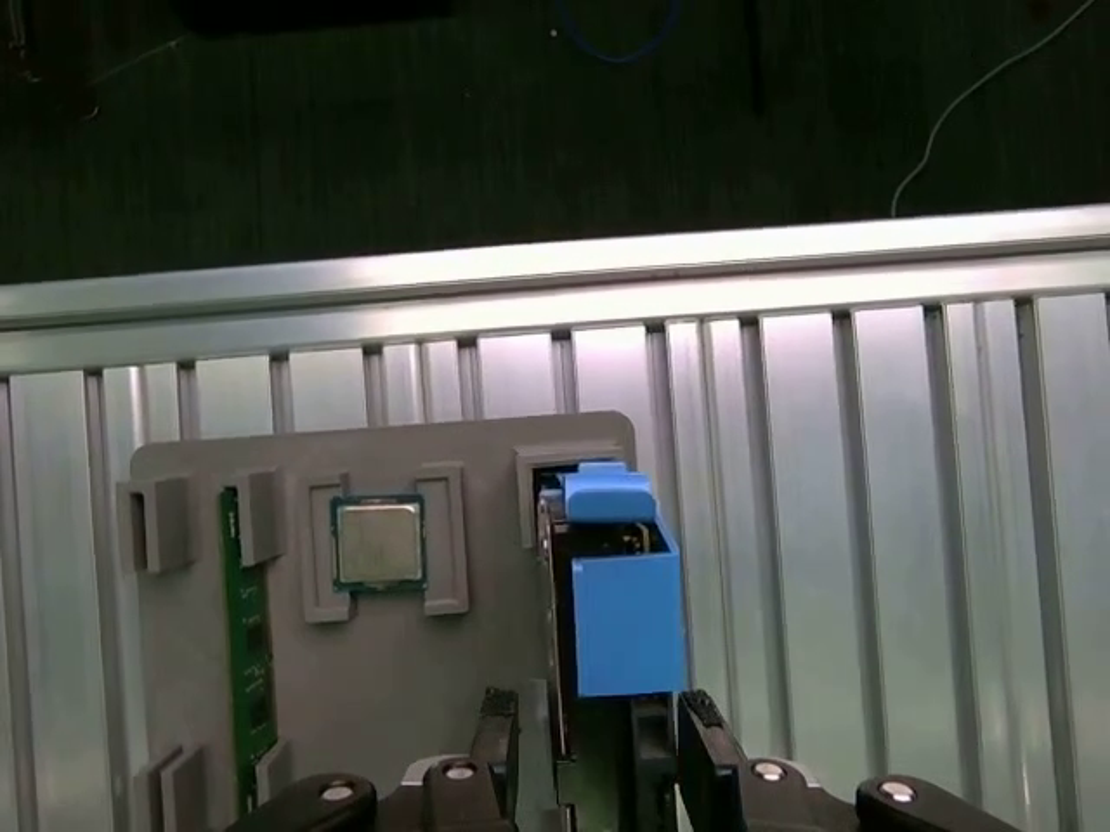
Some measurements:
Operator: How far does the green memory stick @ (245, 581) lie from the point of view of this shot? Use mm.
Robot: about 260 millimeters
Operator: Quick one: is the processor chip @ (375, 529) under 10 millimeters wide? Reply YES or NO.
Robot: NO
